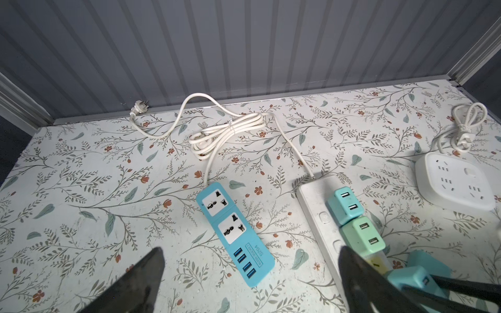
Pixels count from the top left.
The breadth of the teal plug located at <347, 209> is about 4.1 centimeters.
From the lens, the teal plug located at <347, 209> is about 24.4 centimeters away.
